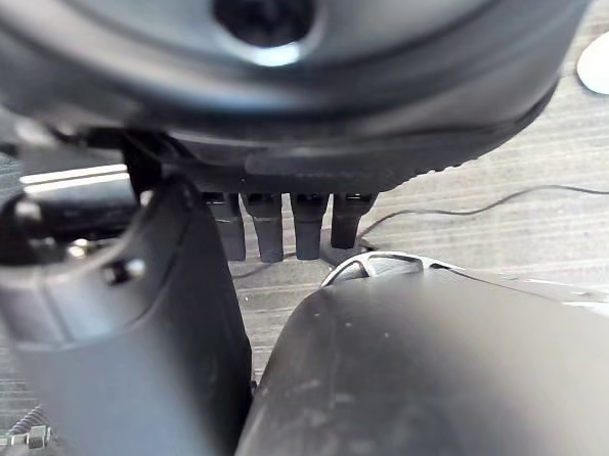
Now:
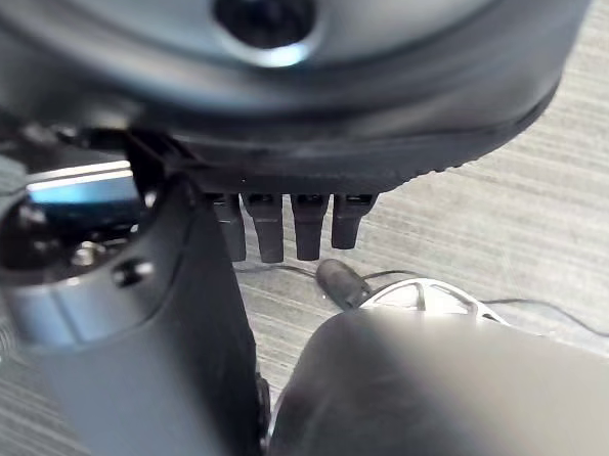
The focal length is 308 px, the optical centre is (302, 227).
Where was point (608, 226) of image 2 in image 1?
[588, 108]
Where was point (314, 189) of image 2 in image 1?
on the gripper
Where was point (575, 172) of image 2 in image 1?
hidden
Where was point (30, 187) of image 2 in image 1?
on the gripper
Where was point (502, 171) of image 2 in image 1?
hidden
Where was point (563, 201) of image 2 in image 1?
hidden
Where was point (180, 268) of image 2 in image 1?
on the gripper
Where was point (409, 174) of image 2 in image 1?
on the gripper
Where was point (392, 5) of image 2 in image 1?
moved
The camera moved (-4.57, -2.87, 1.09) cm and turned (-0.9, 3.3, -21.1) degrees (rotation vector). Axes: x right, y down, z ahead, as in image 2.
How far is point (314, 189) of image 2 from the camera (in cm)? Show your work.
In image 1: it moves with the camera, so can't triangulate
Depth ≈ 9.6 cm
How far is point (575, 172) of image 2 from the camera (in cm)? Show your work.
In image 1: hidden, so can't triangulate
Depth ≈ 62.1 cm
